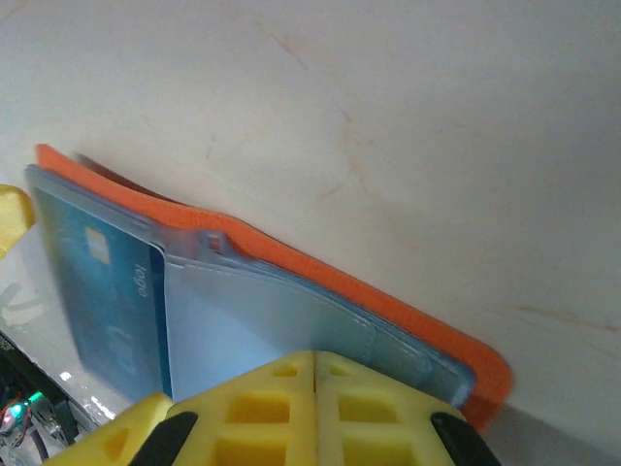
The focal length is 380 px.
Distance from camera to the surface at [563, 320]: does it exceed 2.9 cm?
Yes.
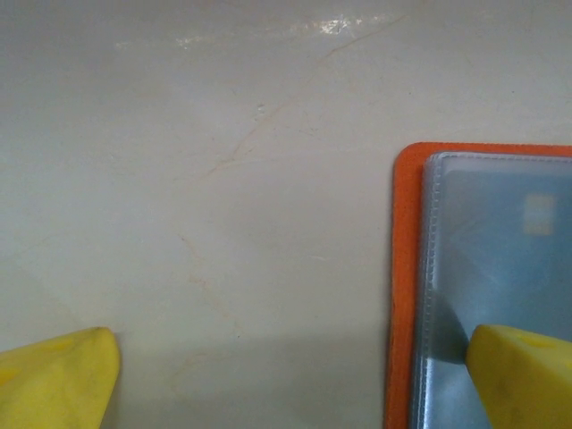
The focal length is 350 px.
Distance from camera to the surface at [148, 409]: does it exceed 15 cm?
No.
